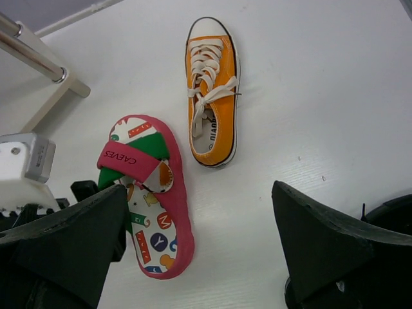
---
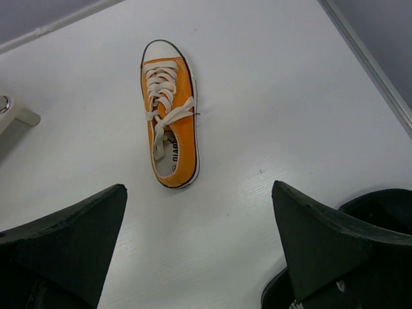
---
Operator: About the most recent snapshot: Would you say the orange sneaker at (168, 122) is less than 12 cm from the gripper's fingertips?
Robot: No
